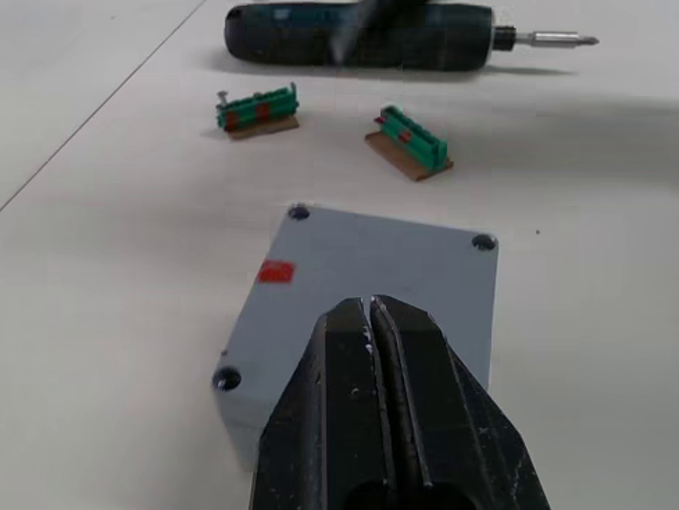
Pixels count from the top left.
Is the spot at pixel (261, 260) in front of the spot at pixel (59, 343), as seen from the camera?
A: No
B: Yes
A
Depth of the spot at pixel (183, 271) from the viewer?
A: 443 mm
B: 233 mm
B
what depth is the spot at pixel (415, 163) at
A: 68 mm
B: 605 mm
C: 292 mm
D: 141 mm
C
How far away from the viewer does the spot at pixel (167, 196) sit?
A: 269 mm
B: 143 mm
A
Estimate how far from the lens the spot at pixel (67, 107) is.
A: 511 mm
B: 321 mm
B
